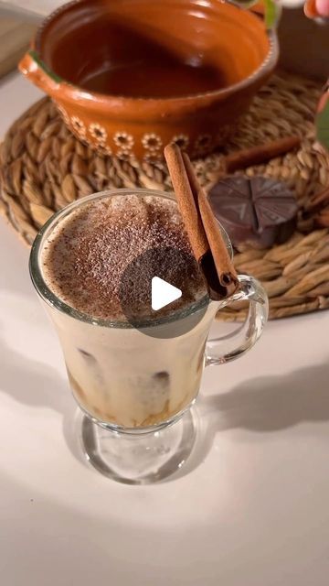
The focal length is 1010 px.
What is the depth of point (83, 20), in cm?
70.8
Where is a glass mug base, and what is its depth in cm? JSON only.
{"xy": [139, 449], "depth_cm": 52.4}
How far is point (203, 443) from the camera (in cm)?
51.3
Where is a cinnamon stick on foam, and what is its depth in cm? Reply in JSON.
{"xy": [201, 225], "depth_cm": 45.4}
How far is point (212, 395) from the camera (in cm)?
53.4
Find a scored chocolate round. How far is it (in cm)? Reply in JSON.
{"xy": [254, 210], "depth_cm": 59.5}
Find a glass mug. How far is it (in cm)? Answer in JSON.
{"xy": [143, 370], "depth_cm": 47.1}
